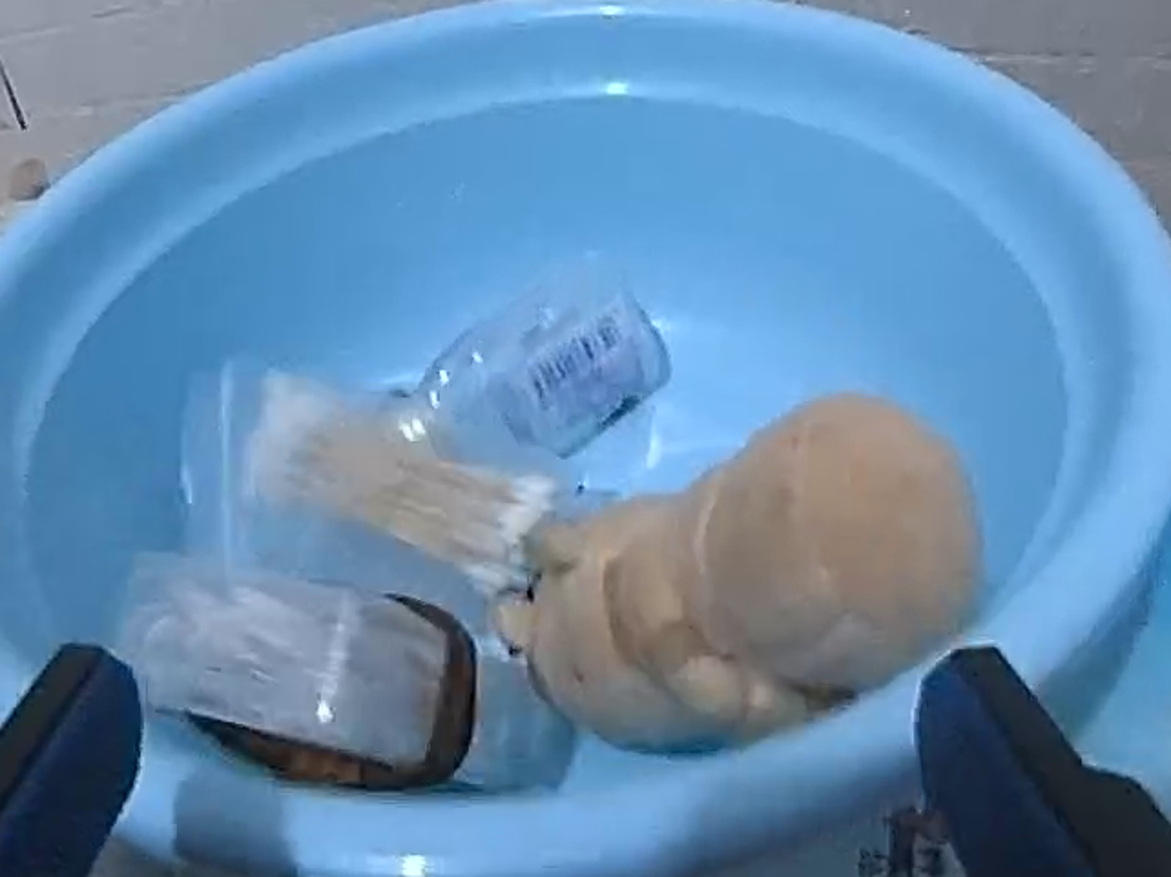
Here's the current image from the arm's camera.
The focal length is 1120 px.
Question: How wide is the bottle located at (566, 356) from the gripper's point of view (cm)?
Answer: 3.9 cm

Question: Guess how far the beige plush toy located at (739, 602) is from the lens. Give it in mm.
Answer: 152 mm

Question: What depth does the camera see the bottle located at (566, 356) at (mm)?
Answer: 277 mm

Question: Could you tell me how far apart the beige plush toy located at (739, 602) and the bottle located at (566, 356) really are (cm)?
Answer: 13.1 cm

